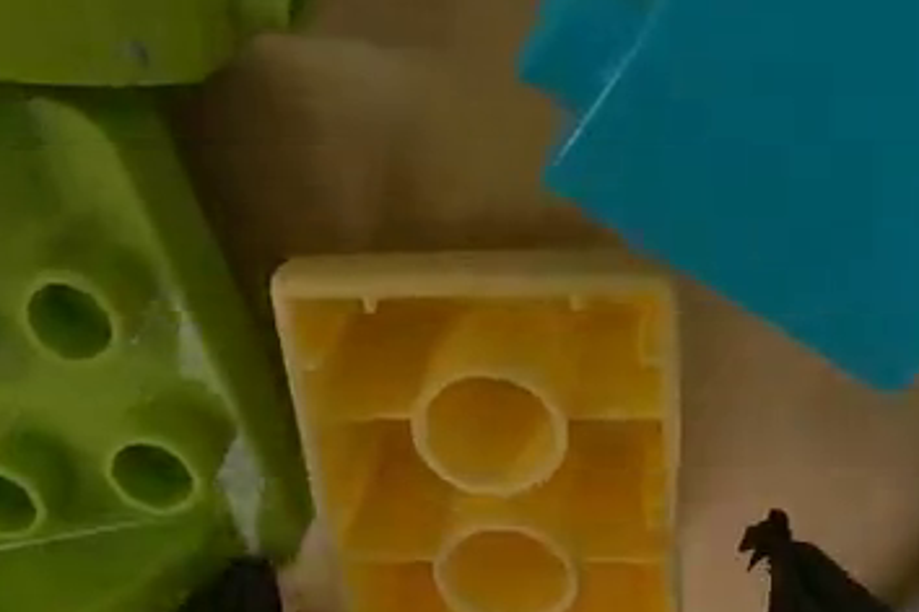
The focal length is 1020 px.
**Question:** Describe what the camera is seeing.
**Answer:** This is a close view of colorful toy building pieces on a brownish surface. Green pieces are on the left, a yellow-orange one with its hollow underside showing is near the middle, and a blue one is at the upper right. Dark tips, probably from a gripper, show along the bottom edge.

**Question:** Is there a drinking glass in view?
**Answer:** No, there isn't one.

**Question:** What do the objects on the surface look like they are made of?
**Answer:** Molded plastic

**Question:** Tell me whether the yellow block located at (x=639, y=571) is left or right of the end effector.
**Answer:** Right.

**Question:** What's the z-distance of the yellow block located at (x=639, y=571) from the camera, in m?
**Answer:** Approx. 0.095 m.

